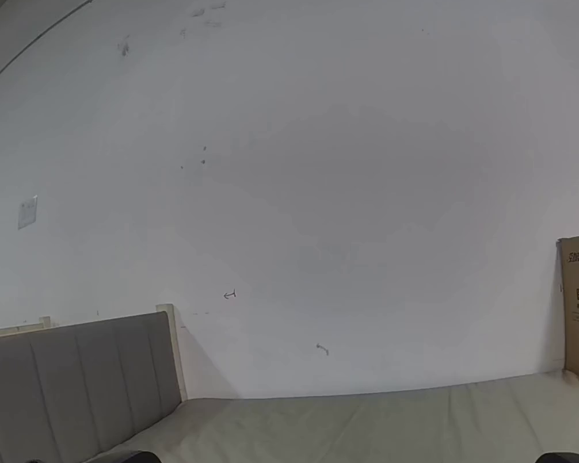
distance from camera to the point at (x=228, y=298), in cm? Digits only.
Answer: 121.6
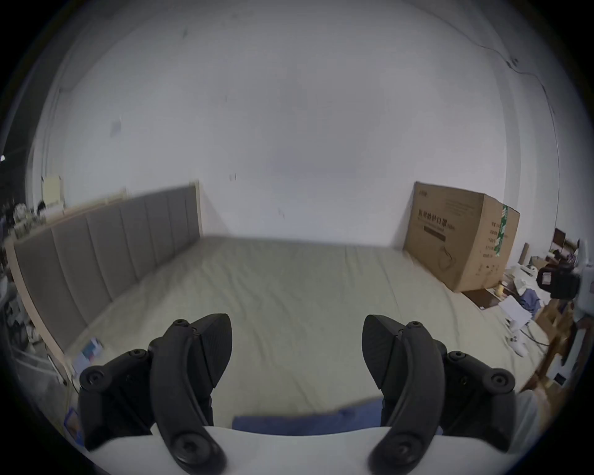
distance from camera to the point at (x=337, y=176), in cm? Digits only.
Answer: 105.2
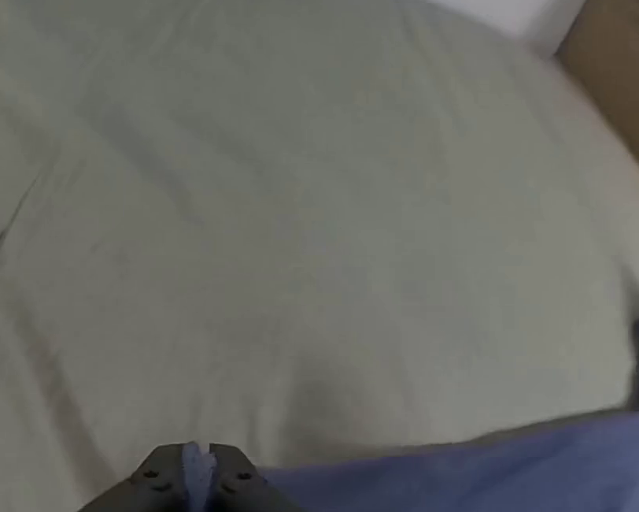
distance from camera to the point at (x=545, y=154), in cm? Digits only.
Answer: 51.4
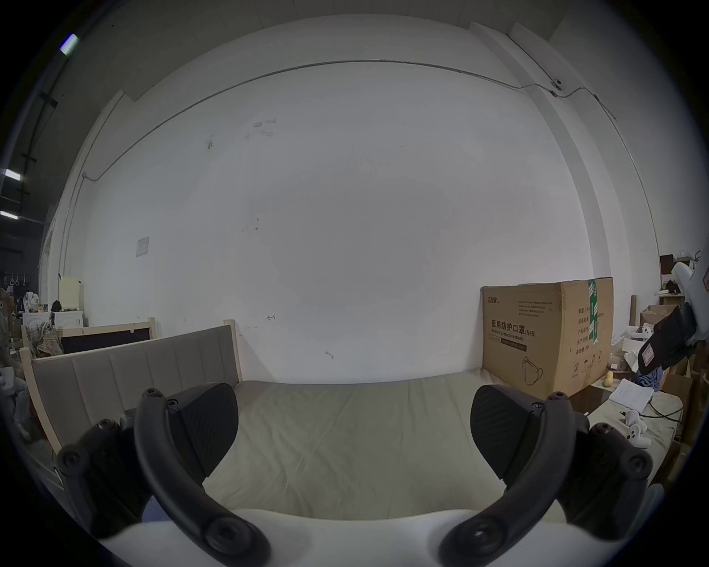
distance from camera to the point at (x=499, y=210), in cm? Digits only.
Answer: 113.4
